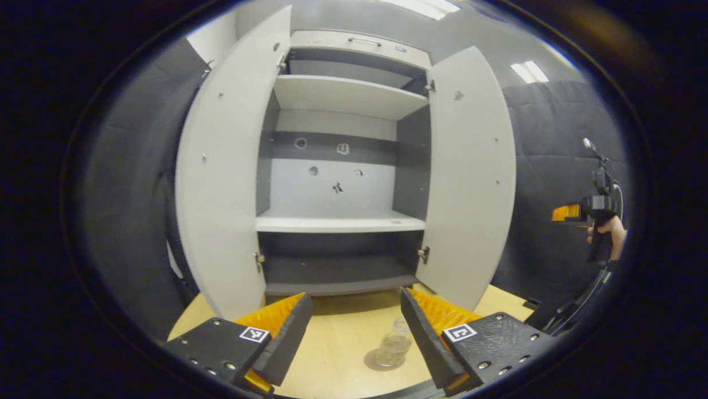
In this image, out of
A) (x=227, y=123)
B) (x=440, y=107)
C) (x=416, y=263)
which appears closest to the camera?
(x=227, y=123)

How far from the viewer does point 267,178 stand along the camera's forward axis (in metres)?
0.596

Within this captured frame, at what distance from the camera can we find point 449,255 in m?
0.401

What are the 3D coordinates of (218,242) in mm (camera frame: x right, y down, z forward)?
(-197, 70, 205)

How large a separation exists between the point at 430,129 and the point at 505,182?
339mm

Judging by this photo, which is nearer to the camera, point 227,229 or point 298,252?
point 227,229

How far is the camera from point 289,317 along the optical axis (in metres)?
0.094

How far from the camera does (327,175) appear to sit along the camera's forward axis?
0.710 m

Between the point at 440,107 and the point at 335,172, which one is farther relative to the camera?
the point at 335,172

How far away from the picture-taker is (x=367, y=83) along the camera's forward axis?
44.4cm

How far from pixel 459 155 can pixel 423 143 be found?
0.201 metres

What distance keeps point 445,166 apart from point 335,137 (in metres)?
0.443

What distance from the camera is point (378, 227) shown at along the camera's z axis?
490 millimetres

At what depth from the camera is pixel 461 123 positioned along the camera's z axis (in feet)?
1.203

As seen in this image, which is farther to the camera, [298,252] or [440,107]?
[298,252]

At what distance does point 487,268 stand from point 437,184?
28.9 cm

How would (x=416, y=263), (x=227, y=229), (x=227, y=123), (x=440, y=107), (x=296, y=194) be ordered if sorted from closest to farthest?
(x=227, y=123) < (x=227, y=229) < (x=440, y=107) < (x=416, y=263) < (x=296, y=194)

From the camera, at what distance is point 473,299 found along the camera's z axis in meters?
0.293

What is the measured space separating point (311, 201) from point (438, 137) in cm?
52.6

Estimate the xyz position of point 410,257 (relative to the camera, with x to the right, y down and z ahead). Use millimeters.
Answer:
(199, 231, 587)

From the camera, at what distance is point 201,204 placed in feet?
0.545

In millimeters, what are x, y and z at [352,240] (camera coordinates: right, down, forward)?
(-6, 196, 747)

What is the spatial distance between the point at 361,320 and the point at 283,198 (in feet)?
1.870
